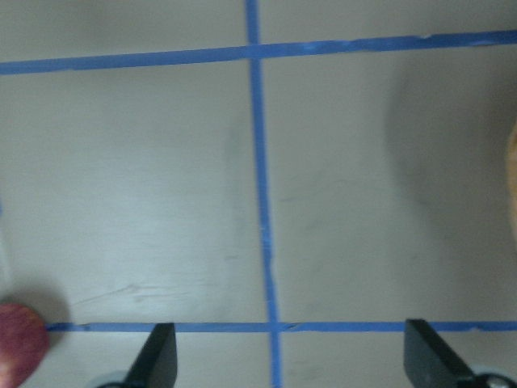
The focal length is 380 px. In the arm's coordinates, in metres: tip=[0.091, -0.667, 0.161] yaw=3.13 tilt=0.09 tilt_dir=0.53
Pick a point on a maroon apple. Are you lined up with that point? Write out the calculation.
Maroon apple: at (24, 335)
Going straight down, the gripper lands at: (289, 231)
Gap right in the image ≈ -0.238 m
Gap up in the image ≈ -0.090 m
Image right, in the arm's axes = (cos(yaw), sin(yaw)) = (cos(3.13), sin(3.13)) = (-1.000, 0.012)
Image up, in the arm's axes = (-sin(yaw), cos(yaw)) = (-0.012, -1.000)
Move = gap right × image right + gap up × image up = -0.238 × (-1.000, 0.012) + (-0.090) × (-0.012, -1.000) = (0.239, 0.087) m
Goal = tip + move = (0.091, -0.667) + (0.239, 0.087) = (0.330, -0.580) m
Distance to move = √(0.239² + 0.087²) = 0.254 m
Lined up (within 0.02 m)? 0.254 ≥ 0.02, so no
